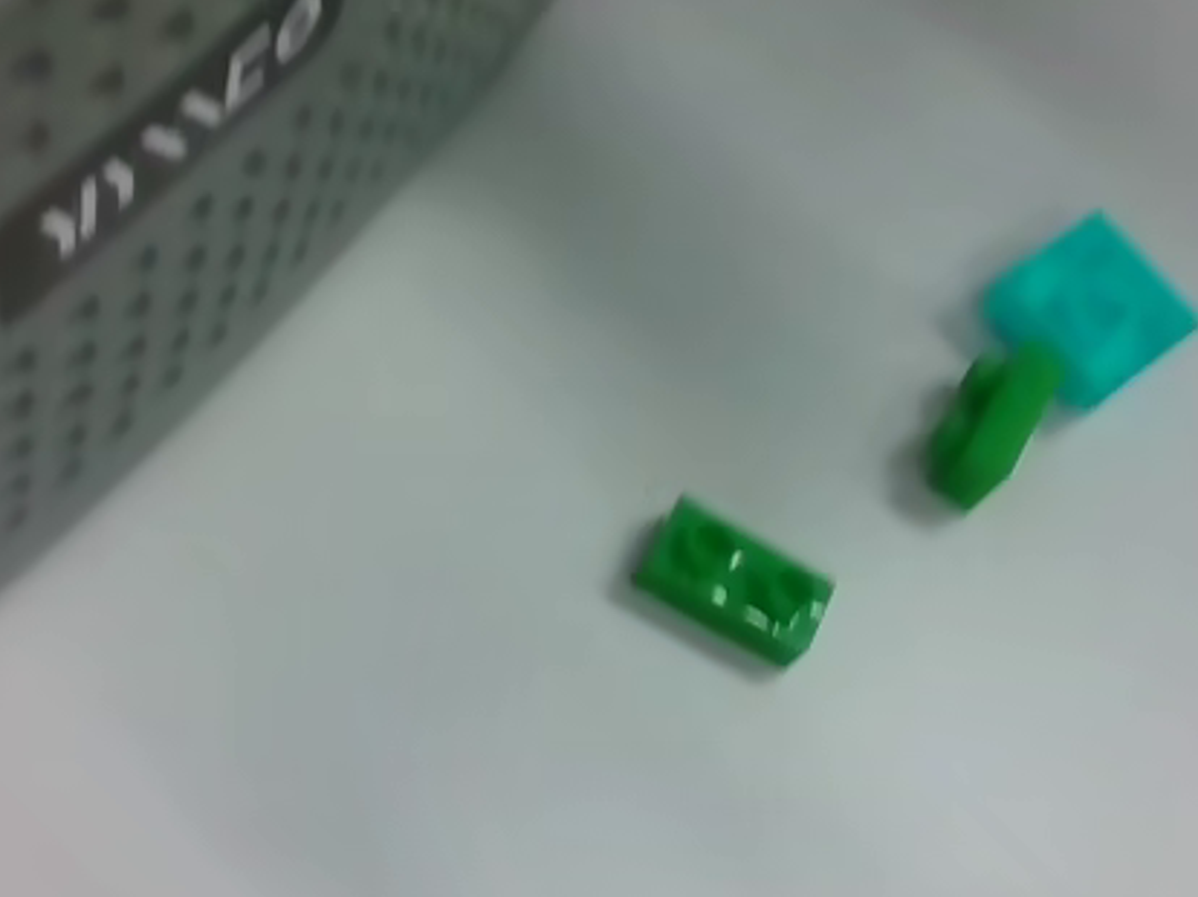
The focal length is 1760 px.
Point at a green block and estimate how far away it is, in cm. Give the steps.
Pixel: (707, 571)
Endpoints: (656, 539), (814, 630)
Size in pixels = sqrt((814 - 656)**2 + (630 - 539)**2) = 182 px
True size ~ 3.0 cm
Distance = focal length * true size / size in pixels = 1760 * 3.0 / 182 = 29.0 cm
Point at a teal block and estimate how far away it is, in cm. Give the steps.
Pixel: (1089, 296)
Endpoints: (1034, 257), (1140, 369)
Size in pixels = sqrt((1140 - 1034)**2 + (369 - 257)**2) = 154 px
True size ~ 2.9 cm
Distance = focal length * true size / size in pixels = 1760 * 2.9 / 154 = 33.1 cm
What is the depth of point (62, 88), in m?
0.159
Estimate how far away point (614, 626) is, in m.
0.295
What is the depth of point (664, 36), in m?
0.355
